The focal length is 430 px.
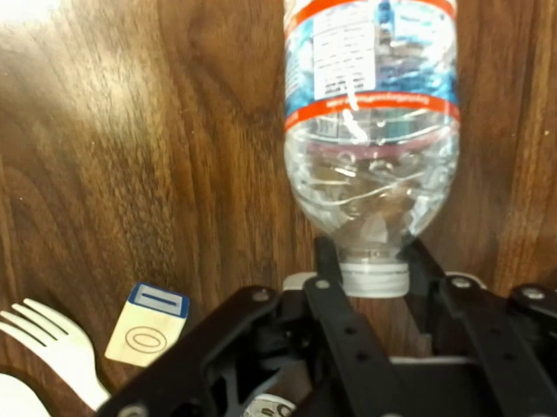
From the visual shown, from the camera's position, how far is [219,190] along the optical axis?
8.78 inches

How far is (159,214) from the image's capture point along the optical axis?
22.1 centimetres

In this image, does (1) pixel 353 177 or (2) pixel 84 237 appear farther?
(2) pixel 84 237

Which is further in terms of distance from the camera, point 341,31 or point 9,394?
point 9,394

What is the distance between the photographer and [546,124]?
0.816 feet

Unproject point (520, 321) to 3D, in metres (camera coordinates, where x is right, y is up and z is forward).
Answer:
(0.066, -0.031, 0.114)

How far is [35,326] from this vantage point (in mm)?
216

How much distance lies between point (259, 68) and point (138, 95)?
0.193 feet

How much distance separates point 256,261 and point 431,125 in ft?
0.417

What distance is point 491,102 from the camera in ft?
0.783

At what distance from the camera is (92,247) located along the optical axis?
219mm

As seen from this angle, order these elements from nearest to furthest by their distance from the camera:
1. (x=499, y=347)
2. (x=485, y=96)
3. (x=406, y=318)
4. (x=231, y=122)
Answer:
1. (x=499, y=347)
2. (x=231, y=122)
3. (x=485, y=96)
4. (x=406, y=318)

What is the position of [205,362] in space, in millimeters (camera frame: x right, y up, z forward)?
(-16, -34, 94)

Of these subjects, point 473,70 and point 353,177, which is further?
point 473,70

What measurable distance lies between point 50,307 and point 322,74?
0.181 meters

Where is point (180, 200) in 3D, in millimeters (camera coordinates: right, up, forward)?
(-50, 4, 220)

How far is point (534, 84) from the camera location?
0.241m

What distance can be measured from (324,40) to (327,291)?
0.086 meters

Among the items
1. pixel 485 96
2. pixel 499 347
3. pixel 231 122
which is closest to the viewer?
pixel 499 347

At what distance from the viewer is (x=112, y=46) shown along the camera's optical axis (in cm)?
19.7

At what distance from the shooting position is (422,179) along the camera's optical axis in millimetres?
147

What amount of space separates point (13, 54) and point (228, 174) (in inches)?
4.24

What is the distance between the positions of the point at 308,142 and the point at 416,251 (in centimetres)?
5.5
